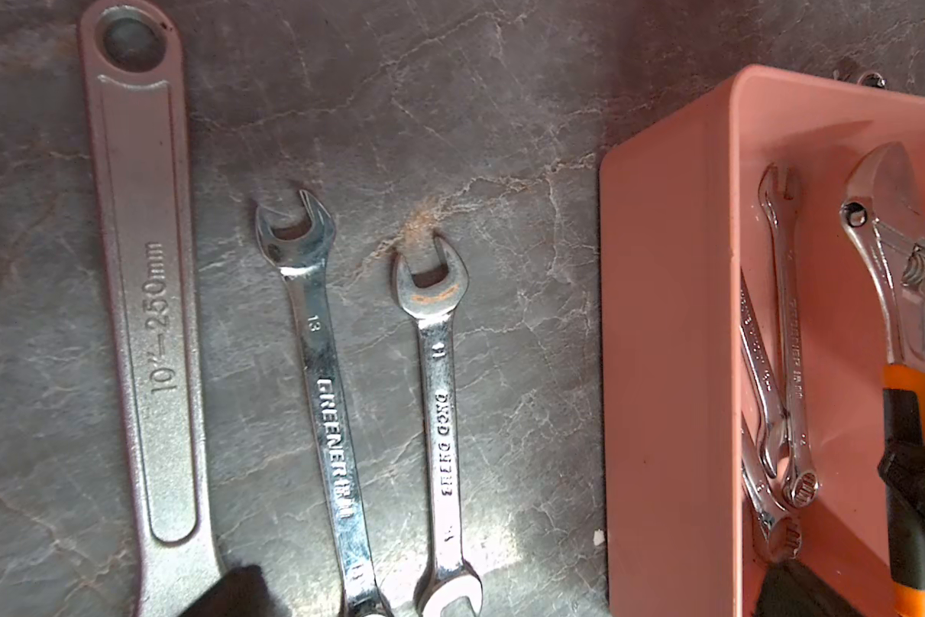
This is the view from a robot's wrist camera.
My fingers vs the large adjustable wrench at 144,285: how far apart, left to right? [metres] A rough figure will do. Close to 0.11m to the left.
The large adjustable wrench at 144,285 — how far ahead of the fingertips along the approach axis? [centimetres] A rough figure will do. Around 8cm to go.
